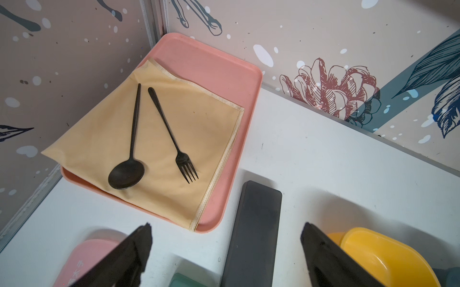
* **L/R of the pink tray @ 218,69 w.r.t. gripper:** left
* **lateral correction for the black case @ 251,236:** right
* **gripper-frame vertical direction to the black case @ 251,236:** down
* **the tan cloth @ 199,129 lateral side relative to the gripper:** left
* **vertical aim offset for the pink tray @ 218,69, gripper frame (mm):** up: 53
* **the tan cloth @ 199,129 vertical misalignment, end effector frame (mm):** down: 40
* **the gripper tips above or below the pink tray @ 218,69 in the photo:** below
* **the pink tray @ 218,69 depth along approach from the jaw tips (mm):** 375
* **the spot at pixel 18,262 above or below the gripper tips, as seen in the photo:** below
